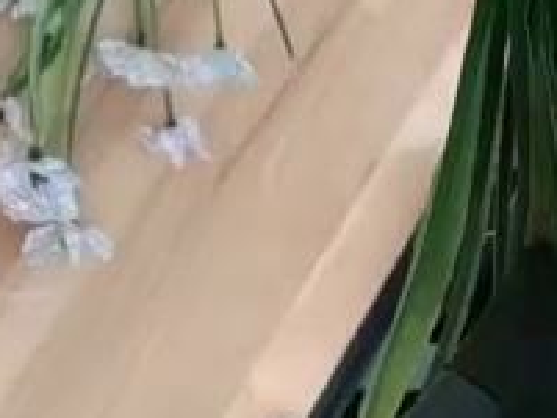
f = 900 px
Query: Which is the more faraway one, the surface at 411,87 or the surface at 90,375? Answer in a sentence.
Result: When the surface at 411,87 and the surface at 90,375 are compared by camera distance, the farther is the surface at 411,87.
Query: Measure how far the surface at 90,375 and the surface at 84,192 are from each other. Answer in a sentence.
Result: Going straight from the surface at 90,375 to the surface at 84,192 covers 0.074 metres.
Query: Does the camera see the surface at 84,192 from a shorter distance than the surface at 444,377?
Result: nope
